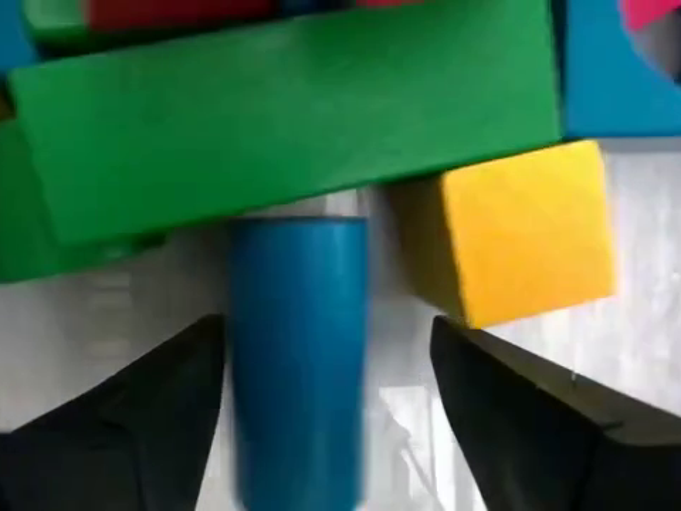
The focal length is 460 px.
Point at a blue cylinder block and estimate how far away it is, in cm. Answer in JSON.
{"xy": [295, 341], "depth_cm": 8.8}
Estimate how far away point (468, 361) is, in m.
0.088
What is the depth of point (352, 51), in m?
0.075
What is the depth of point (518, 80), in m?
0.078
